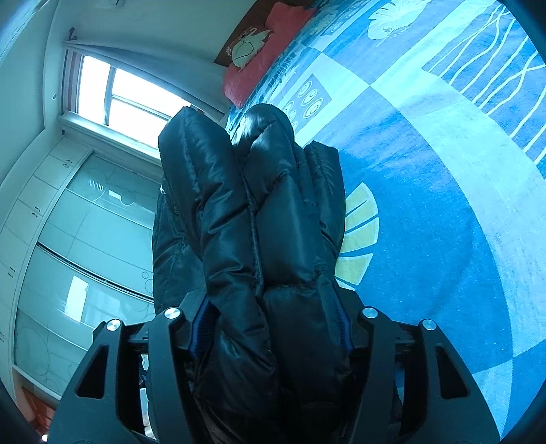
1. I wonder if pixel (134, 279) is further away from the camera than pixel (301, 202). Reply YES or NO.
YES
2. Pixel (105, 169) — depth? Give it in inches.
77.8 inches
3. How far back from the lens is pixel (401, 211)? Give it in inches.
3.9 inches
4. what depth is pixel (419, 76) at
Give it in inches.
3.9 inches
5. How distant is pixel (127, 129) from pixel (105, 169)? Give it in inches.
23.5 inches
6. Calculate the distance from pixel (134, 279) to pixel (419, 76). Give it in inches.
92.4 inches
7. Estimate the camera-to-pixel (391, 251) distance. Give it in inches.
3.9 inches
